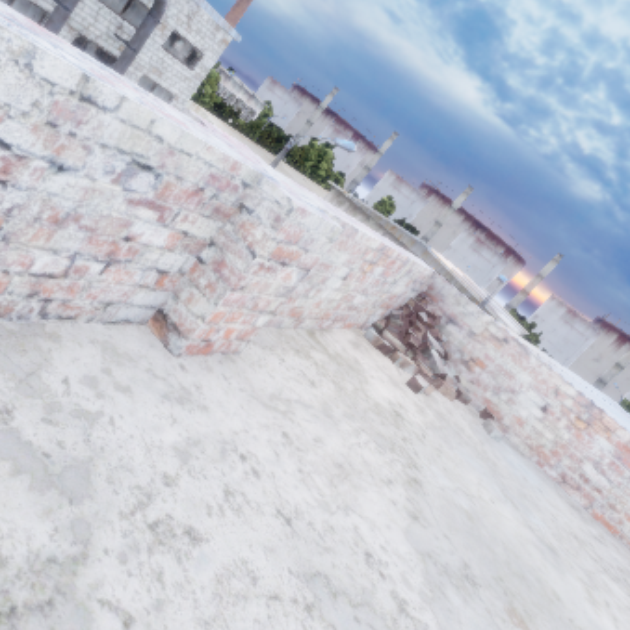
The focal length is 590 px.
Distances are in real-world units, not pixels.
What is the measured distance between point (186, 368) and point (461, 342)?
4.51 metres

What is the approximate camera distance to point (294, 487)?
2273mm

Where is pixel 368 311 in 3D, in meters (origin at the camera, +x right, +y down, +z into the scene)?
(0.44, -0.05, 5.33)

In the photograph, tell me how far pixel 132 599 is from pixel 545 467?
5561 mm

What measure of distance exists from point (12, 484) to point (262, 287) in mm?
1433

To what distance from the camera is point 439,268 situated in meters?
43.6

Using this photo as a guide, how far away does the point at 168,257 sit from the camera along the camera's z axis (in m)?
2.20

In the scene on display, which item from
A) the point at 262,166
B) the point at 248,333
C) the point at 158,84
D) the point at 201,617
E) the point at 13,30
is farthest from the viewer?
the point at 158,84

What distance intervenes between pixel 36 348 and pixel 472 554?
2.29 m

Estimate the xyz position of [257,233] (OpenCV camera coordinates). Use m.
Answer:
(-0.23, -0.32, 2.29)

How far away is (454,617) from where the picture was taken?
2376mm

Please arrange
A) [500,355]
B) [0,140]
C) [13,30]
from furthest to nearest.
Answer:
1. [500,355]
2. [0,140]
3. [13,30]

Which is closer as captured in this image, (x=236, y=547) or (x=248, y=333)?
(x=236, y=547)

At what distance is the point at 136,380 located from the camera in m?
2.05

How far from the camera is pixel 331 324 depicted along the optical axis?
4.71 metres

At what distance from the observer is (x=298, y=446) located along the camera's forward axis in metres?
2.59

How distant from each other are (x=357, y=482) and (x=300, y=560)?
0.85m

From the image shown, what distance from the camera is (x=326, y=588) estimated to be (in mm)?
1908

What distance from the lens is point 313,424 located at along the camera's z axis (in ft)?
9.55

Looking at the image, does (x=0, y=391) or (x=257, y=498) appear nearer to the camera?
(x=0, y=391)

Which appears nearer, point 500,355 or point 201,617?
point 201,617

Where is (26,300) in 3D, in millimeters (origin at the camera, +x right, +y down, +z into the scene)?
(-904, -48, 1758)

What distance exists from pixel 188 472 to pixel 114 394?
35 centimetres
